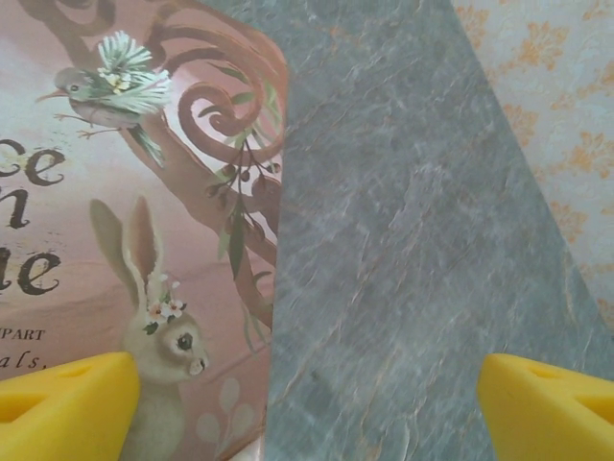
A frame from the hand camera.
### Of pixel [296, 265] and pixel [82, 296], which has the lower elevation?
pixel [296, 265]

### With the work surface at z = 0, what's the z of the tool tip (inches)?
4

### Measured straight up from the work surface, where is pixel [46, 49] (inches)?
3

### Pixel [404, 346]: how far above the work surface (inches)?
0

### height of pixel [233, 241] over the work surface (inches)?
3

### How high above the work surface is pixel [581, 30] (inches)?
3

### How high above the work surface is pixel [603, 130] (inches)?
2

